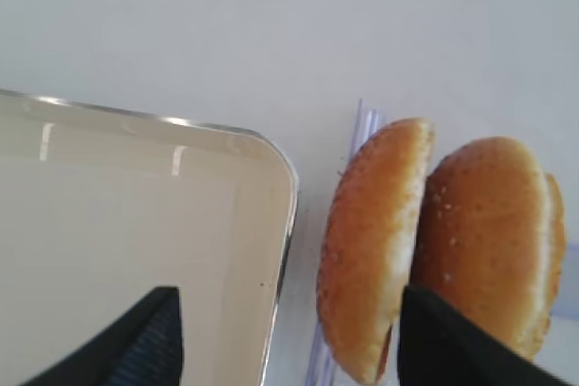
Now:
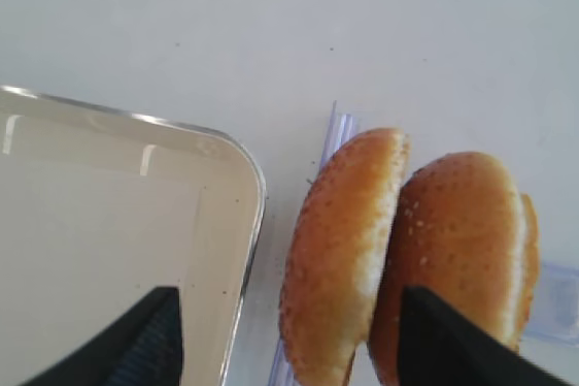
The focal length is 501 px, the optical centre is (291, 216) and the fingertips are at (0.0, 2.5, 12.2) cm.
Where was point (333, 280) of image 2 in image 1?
[367, 260]
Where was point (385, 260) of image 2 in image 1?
[416, 240]
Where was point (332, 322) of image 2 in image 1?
[367, 300]
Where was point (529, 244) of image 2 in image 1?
[555, 220]
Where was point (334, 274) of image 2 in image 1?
[367, 254]
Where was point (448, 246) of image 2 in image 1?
[476, 226]
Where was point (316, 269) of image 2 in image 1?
[351, 251]
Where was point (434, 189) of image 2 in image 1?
[460, 173]
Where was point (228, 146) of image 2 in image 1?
[259, 143]
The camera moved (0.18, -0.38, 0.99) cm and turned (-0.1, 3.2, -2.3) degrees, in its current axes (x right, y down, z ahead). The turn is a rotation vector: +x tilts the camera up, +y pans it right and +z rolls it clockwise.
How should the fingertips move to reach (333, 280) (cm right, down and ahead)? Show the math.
Same point in image 1: (367, 260)
Lens distortion: small
Corrected for the turn = (367, 260) rotated by (0.1, -3.2, 2.3) degrees = (337, 261)
Parallax in y = 261 - 280 = -19 px
Pixels from centre = 261 - 216 = 45 px
Depth = (focal length * move down - pixels from centre * move ahead) / parallax = (501 * (-0.38) - 45 * 0.99) / (-19) = (-190.38 - 44.55) / (-19) = -234.93 / (-19) = 12.4 cm
Right of the camera = (x - centre x) * depth / focal length = (333 - 291) * 12.4 / 501 = 1.0 cm
Down from the camera = (y - centre y) * depth / focal length = (280 - 216) * 12.4 / 501 = 1.6 cm
Offset = (right, down, depth) - fingertips = (1.0, 1.6, 12.4) - (0.0, 2.5, 12.2) = (1.0, -0.9, 0.2) cm
Between the fingers? yes
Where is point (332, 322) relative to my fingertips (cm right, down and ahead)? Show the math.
Same point in image 1: (367, 300)
Lens distortion: small
Corrected for the turn = (367, 300) rotated by (0.1, -3.2, 2.3) degrees = (335, 301)
Parallax in y = 301 - 322 = -21 px
Pixels from centre = 301 - 216 = 85 px
Depth = (focal length * move down - pixels from centre * move ahead) / parallax = (501 * (-0.38) - 85 * 0.99) / (-21) = (-190.38 - 84.15) / (-21) = -274.53 / (-21) = 13.1 cm
Right of the camera = (x - centre x) * depth / focal length = (332 - 291) * 13.1 / 501 = 1.1 cm
Down from the camera = (y - centre y) * depth / focal length = (322 - 216) * 13.1 / 501 = 2.8 cm
Offset = (right, down, depth) - fingertips = (1.1, 2.8, 13.1) - (0.0, 2.5, 12.2) = (1.1, 0.3, 0.9) cm
Between the fingers? maybe
